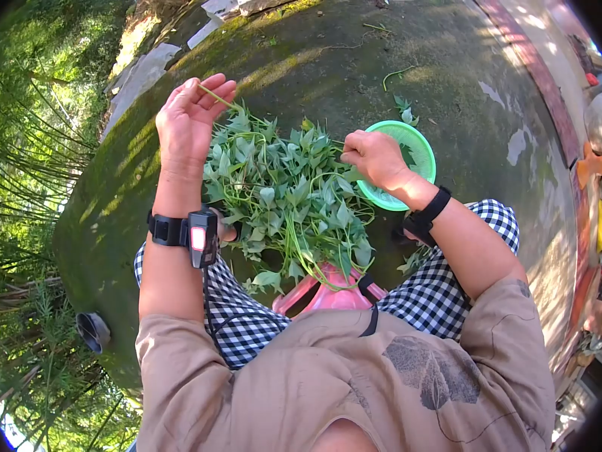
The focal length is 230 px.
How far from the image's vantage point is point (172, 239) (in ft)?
0.826

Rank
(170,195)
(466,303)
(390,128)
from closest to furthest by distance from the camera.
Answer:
(170,195) < (466,303) < (390,128)

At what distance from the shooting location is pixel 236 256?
0.845 m

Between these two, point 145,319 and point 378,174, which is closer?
point 145,319

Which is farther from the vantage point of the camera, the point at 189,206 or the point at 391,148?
the point at 391,148

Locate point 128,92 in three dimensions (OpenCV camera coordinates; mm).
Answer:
(-1442, -1133, 1300)

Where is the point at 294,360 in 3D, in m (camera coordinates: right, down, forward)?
(-0.006, 0.150, 0.227)

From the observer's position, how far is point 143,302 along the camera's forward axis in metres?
0.252

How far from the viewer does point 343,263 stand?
0.576m

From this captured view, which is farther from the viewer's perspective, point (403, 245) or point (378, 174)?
point (403, 245)

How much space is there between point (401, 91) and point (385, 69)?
0.106 meters

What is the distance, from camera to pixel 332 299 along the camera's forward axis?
1.750 ft

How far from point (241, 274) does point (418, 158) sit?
0.768 metres

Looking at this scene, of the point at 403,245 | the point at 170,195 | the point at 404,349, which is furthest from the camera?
the point at 403,245

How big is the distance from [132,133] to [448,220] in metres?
1.162

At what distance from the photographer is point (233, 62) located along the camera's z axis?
739 millimetres

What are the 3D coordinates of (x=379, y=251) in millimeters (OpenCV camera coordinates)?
(274, 87, 777)

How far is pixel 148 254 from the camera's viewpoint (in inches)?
9.86

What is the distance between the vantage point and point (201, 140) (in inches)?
10.49

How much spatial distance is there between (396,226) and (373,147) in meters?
0.493

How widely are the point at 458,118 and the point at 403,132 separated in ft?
1.045

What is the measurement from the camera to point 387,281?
0.804 meters

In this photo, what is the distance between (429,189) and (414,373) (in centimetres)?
24.0
